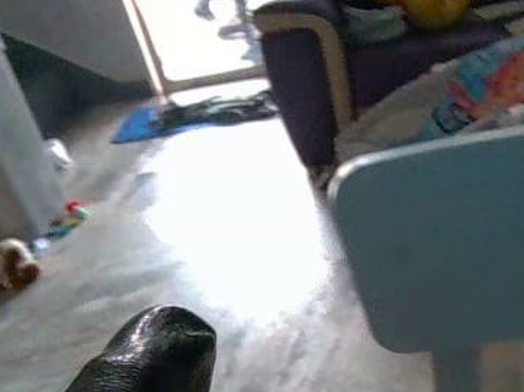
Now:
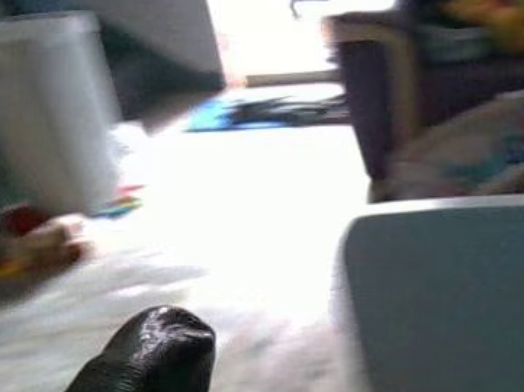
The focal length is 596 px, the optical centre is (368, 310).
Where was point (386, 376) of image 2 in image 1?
[395, 317]
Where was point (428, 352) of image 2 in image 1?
[431, 287]
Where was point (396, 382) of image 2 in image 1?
[405, 321]
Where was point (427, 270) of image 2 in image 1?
[423, 210]
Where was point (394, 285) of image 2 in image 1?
[394, 228]
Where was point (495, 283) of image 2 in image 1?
[485, 214]
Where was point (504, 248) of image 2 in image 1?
[490, 180]
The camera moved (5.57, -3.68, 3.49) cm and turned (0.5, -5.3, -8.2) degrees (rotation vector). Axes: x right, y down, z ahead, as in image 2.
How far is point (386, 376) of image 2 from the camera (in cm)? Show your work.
Same point in image 1: (395, 317)
Lens distortion: small
Without the rotation = (395, 317) rotated by (-0.5, 5.3, 8.2) degrees = (449, 330)
Parallax in x = 449 - 386 = 63 px
Pixels from centre = 449 - 368 = 81 px
Depth = (focal length · move right - pixels from centre · move ahead) / parallax = (596 · 5.57 - 81 · 3.49) / 63 = (3319.72 - 282.69) / 63 = 3037.03 / 63 = 48.2 cm
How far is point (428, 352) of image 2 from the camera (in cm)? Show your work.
Same point in image 1: (431, 287)
Lens distortion: small
Without the rotation = (431, 287) rotated by (-0.5, 5.3, 8.2) degrees = (490, 305)
Parallax in x = 490 - 428 = 62 px
Pixels from centre = 490 - 368 = 122 px
Depth = (focal length · move right - pixels from centre · move ahead) / parallax = (596 · 5.57 - 122 · 3.49) / 62 = (3319.72 - 425.78) / 62 = 2893.94 / 62 = 46.7 cm
